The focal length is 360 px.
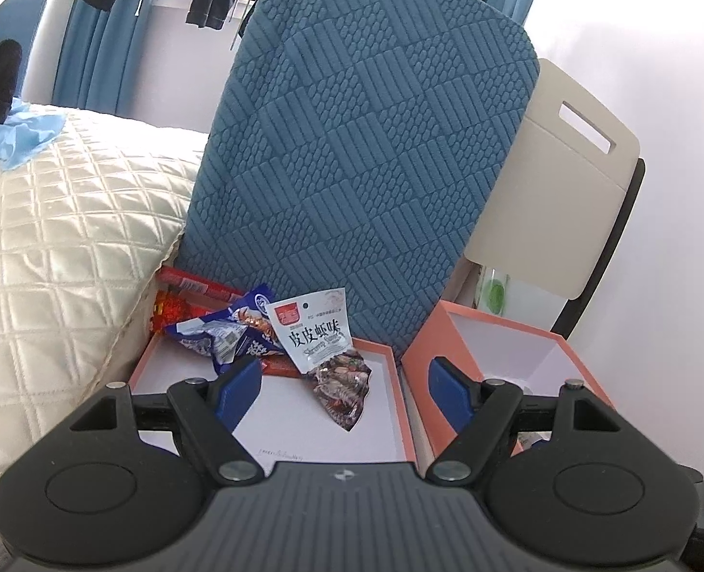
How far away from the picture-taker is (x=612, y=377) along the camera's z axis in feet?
2.110

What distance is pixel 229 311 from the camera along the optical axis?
0.466 meters

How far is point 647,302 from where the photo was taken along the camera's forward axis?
59.4cm

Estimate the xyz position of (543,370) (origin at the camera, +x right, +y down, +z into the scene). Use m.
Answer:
(0.365, 0.161, 0.602)

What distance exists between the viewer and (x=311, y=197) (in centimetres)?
42.9

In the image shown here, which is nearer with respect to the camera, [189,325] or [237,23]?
[189,325]

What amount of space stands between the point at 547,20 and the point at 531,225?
1.296 meters

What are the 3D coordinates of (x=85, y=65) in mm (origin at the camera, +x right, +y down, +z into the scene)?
(-1559, -1286, 1354)

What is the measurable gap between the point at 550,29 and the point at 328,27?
1341 mm

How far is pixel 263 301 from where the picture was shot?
48.8 cm

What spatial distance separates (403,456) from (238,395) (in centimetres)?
34.7

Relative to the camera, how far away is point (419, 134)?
402 mm

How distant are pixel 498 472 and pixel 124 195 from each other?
1.472ft

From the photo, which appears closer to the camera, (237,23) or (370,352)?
(370,352)

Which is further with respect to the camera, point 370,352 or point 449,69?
point 370,352

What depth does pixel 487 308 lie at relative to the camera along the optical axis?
3.521ft

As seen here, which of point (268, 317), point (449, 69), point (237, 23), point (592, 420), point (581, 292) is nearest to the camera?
point (592, 420)

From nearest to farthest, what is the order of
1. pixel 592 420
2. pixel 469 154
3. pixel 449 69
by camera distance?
pixel 592 420 < pixel 449 69 < pixel 469 154

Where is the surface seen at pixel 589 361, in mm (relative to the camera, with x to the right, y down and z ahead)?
(578, 184, 721)

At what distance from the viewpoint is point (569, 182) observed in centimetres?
48.5

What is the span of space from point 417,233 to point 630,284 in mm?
597

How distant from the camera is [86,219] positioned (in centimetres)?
29.5

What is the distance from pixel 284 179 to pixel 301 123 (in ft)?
0.235
